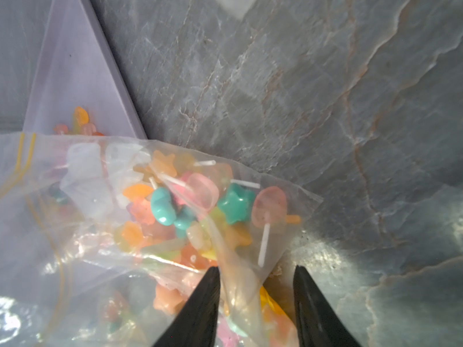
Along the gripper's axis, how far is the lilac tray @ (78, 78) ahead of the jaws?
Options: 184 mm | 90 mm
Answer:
184 mm
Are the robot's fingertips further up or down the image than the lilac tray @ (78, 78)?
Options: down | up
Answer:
down
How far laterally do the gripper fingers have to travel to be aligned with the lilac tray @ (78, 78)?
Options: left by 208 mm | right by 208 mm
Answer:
left by 208 mm
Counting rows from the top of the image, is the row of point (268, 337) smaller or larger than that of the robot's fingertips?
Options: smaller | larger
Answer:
larger
